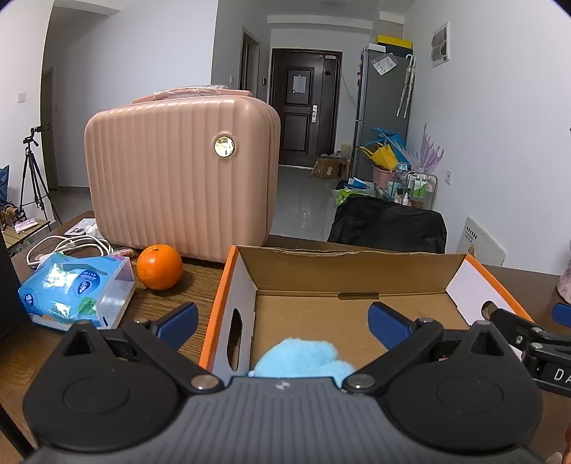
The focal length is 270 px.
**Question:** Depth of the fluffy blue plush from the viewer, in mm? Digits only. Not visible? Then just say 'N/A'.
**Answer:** 201

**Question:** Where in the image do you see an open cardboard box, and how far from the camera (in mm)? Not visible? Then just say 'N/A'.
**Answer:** x=352, y=270, 324 mm

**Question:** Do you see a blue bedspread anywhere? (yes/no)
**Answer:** No.

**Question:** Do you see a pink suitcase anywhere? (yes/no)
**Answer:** Yes.

